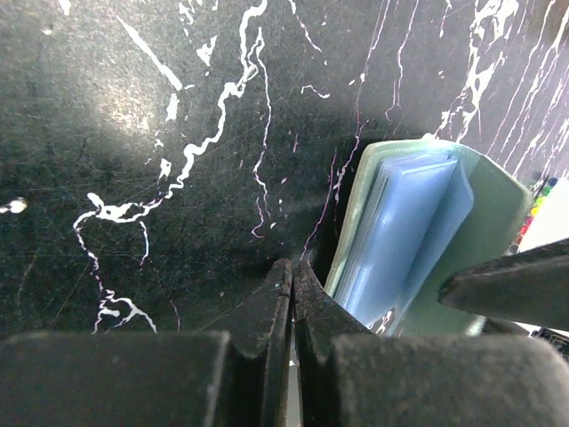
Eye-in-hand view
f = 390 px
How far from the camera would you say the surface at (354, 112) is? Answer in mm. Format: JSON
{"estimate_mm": 136}
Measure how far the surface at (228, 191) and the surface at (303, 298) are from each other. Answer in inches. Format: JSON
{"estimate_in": 1.5}
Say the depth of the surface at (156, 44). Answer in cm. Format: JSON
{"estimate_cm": 8.2}
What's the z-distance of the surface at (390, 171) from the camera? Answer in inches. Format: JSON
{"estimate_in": 5.8}
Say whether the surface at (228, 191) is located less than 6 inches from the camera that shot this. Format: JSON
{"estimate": true}
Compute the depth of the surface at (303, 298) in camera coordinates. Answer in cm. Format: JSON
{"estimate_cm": 9.8}
